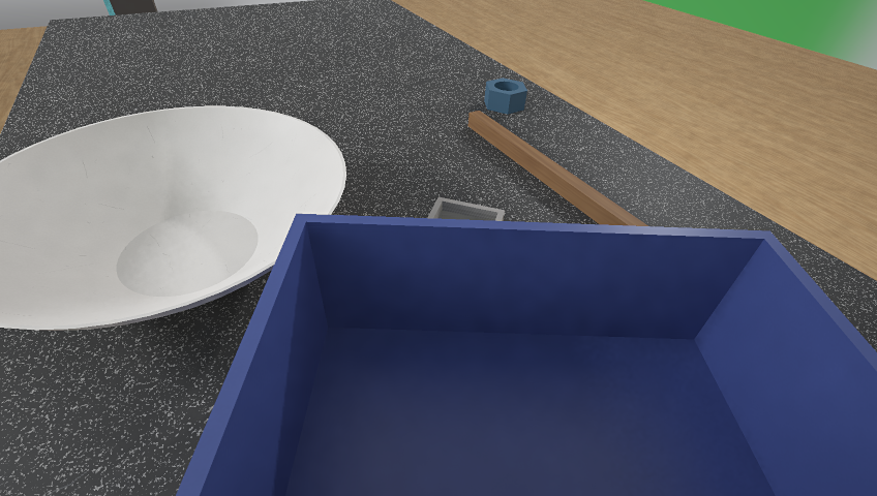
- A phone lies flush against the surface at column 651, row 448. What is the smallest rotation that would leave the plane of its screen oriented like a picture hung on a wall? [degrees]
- Approx. 90°
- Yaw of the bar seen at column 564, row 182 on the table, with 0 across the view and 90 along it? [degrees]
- Approx. 60°
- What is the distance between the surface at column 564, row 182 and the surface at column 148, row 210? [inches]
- Approx. 11.4 in
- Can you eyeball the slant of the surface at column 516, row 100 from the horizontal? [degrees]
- Approx. 90°
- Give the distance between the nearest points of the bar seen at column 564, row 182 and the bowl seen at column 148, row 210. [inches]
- Approx. 6.2 in
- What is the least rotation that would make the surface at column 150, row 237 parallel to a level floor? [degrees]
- Approx. 0°
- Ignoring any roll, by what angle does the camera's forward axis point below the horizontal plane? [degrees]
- Approx. 42°
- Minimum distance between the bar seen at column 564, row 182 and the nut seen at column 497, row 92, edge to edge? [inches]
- Approx. 1.4 in
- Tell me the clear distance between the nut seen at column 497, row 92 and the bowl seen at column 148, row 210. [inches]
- Approx. 8.2 in
